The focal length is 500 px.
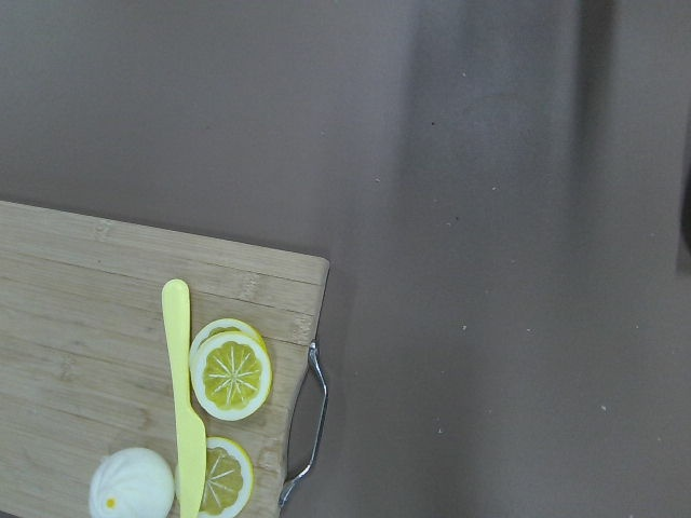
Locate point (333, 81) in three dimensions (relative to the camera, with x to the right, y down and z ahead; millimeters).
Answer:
(-11, -141, 400)

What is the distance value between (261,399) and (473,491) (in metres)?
0.157

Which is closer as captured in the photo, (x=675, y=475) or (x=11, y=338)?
(x=675, y=475)

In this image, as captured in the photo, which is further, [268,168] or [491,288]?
[268,168]

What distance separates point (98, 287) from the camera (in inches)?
15.50

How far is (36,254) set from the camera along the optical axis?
409 millimetres

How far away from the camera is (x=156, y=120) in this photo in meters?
0.425

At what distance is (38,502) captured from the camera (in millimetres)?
374

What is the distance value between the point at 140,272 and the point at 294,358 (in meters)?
0.140

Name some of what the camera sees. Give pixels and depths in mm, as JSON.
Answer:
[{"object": "cutting board", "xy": [66, 281], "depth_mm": 400}]

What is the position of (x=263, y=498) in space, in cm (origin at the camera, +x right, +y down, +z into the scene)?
(-5.8, 16.8, 34.9)

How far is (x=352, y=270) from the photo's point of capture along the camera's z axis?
1.234 ft

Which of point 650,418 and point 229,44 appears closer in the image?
point 650,418

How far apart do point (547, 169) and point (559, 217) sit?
3.6 cm

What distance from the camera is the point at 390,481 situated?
0.350 metres

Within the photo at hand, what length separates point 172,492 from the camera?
35.1 cm

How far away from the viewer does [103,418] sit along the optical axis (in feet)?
1.237

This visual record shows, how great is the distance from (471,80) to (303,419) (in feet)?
0.929
